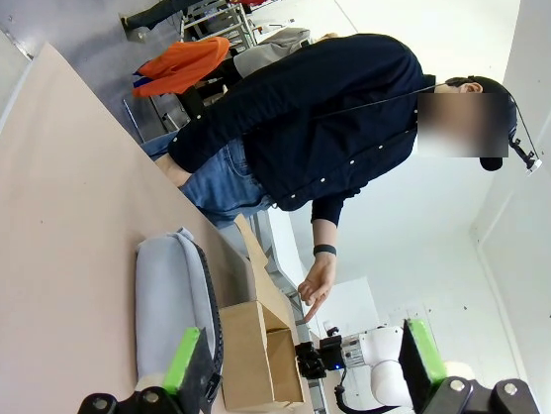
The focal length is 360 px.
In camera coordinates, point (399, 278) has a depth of 344.6 cm.
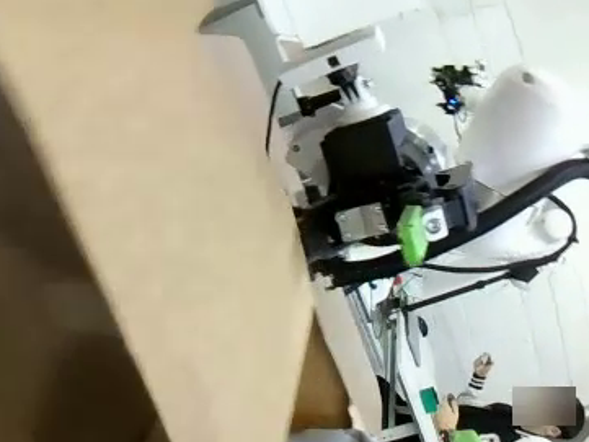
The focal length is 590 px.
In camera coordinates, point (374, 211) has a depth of 37.4 cm.
